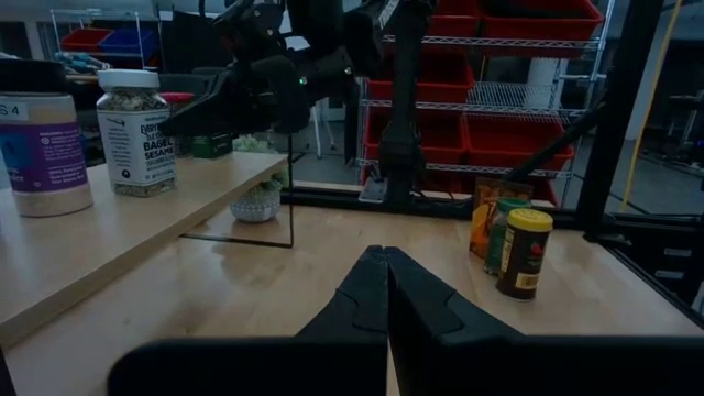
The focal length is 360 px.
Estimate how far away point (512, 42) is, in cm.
168.8
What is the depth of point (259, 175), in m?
0.416
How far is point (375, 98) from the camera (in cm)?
196.8
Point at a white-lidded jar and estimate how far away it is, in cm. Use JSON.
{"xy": [133, 109], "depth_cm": 29.9}
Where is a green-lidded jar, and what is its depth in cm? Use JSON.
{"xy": [509, 204], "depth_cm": 47.5}
